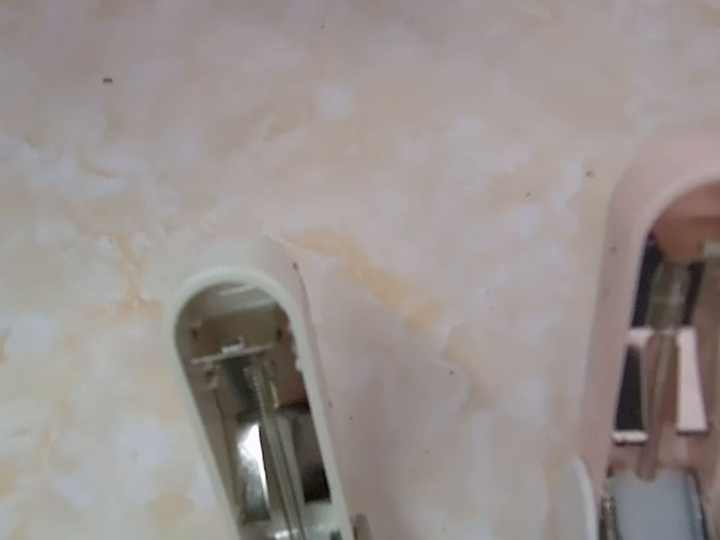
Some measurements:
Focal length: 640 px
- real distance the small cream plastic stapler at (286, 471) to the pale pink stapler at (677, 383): 0.069 m
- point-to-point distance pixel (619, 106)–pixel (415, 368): 0.104 m
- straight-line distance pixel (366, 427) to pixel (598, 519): 0.058 m
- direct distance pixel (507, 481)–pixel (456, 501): 0.012 m
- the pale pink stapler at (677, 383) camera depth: 0.109 m
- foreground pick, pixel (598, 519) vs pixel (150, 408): pixel (598, 519)
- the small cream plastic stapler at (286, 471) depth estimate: 0.110 m
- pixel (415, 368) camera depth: 0.160 m
